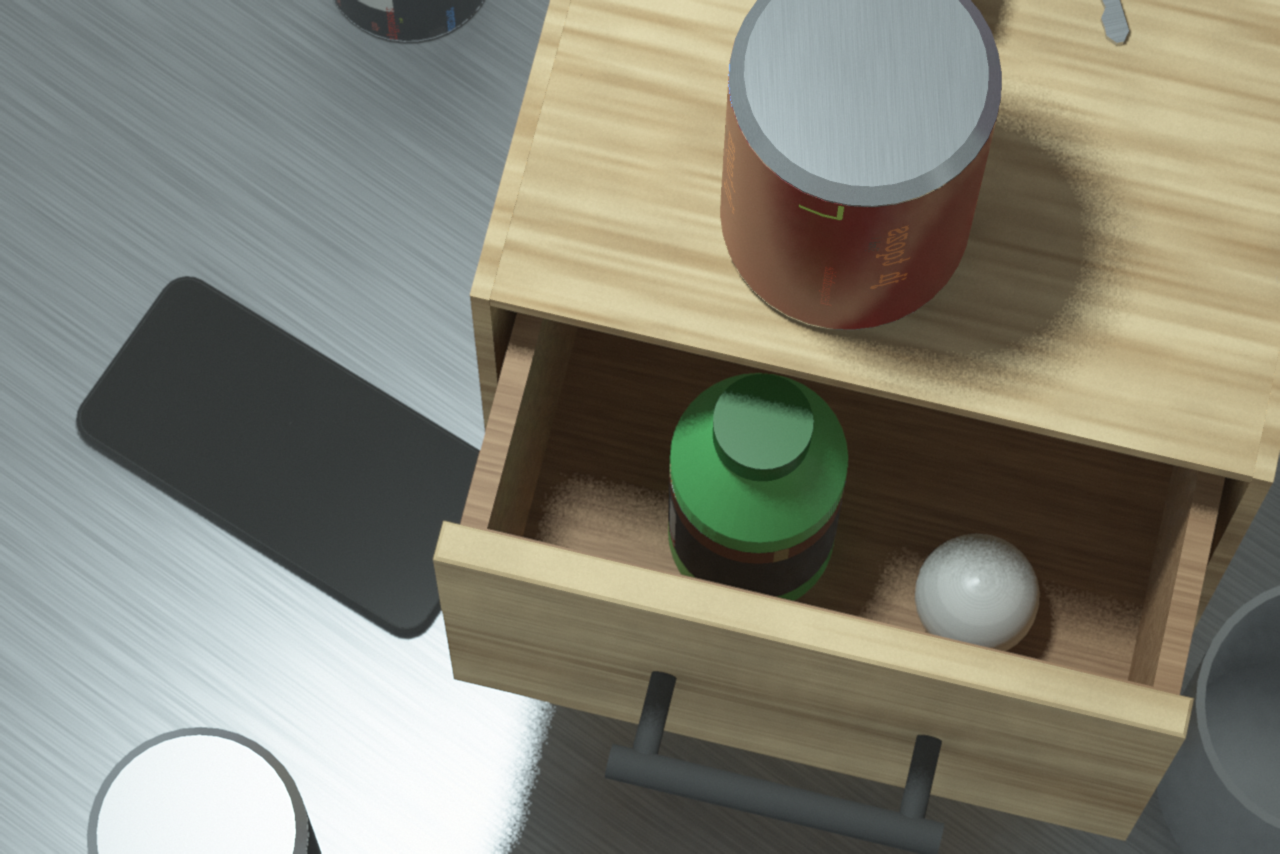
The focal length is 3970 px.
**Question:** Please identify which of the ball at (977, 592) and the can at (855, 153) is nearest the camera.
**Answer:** The can, I think.

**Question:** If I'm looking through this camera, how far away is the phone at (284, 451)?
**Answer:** Roughly 1.47m.

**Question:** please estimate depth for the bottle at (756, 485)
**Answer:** Around 1.20m.

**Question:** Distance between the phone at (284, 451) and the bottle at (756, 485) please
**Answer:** They're about 0.32m apart.

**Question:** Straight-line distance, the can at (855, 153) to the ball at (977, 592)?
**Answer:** About 0.24m apart.

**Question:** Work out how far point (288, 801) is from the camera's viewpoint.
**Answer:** That's 1.33m.

